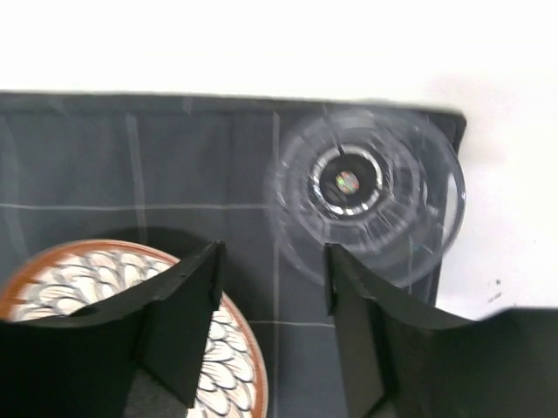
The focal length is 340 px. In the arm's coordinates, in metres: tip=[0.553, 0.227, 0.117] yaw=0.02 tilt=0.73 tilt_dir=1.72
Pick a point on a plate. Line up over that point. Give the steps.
Plate: pixel (52, 270)
Going straight down, the gripper lands at: (293, 215)
Error right in the image ≈ -0.166 m
Error up in the image ≈ -0.039 m
Image right, in the arm's axes = (cos(yaw), sin(yaw)) = (cos(0.02), sin(0.02)) = (1.000, 0.020)
Image up, in the arm's axes = (-sin(yaw), cos(yaw)) = (-0.020, 1.000)
Move = error right × image right + error up × image up = -0.166 × (1.000, 0.020) + (-0.039) × (-0.020, 1.000) = (-0.165, -0.042) m
Goal = tip + move = (0.553, 0.227) + (-0.165, -0.042) = (0.388, 0.185) m
Length of the move = √((-0.165)² + (-0.042)²) = 0.170 m
Lined up already (within 0.02 m)? 0.170 ≥ 0.02, so no
